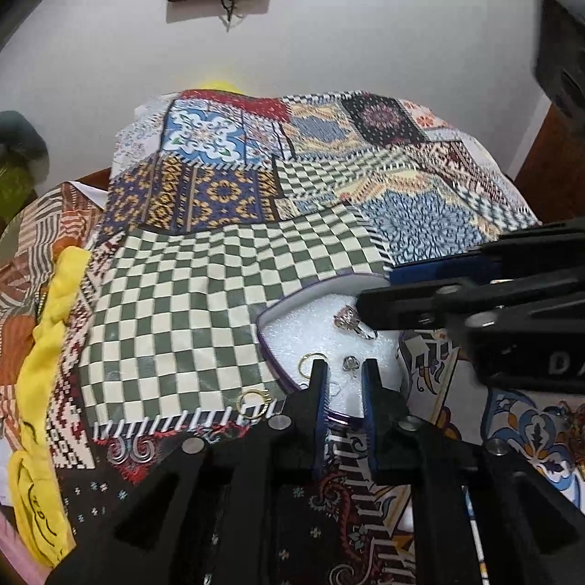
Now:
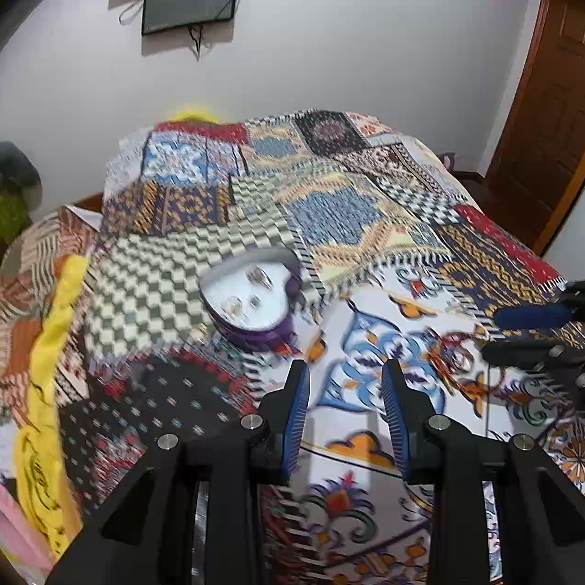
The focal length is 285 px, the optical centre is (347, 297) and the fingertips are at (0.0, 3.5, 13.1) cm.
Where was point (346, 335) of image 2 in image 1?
[484, 419]
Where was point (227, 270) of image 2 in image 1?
[298, 304]
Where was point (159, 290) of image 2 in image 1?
[189, 323]
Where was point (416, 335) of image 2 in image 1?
[550, 410]
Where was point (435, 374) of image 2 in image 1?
[571, 459]
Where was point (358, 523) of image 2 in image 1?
out of view
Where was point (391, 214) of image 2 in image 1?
[493, 235]
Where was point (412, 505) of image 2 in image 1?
out of view
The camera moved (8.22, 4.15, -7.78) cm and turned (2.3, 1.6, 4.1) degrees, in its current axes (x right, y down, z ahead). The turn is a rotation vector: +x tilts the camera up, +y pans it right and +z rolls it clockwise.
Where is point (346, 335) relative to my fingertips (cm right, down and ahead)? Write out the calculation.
In image 1: (484, 419)
Lens distortion: too large to triangulate
Depth by eye ≈ 21.8 cm
Right of the camera = (x - centre x) × depth / focal length = (346 - 347) × 21.8 / 285 = -0.1 cm
Down from the camera = (y - centre y) × depth / focal length = (335 - 297) × 21.8 / 285 = 2.9 cm
Offset = (right, down, depth) - fingertips = (-0.1, 2.9, 21.8) - (0.0, 3.5, 13.1) = (-0.1, -0.6, 8.7) cm
Between the fingers? no
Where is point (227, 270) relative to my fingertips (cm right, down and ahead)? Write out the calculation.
In image 1: (298, 304)
Lens distortion: too large to triangulate
Depth by eye ≈ 25.9 cm
Right of the camera ≈ -11.6 cm
Down from the camera ≈ -2.6 cm
Offset = (right, down, depth) - fingertips = (-11.6, -2.6, 25.9) - (0.0, 3.5, 13.1) = (-11.6, -6.1, 12.8) cm
Between the fingers? no
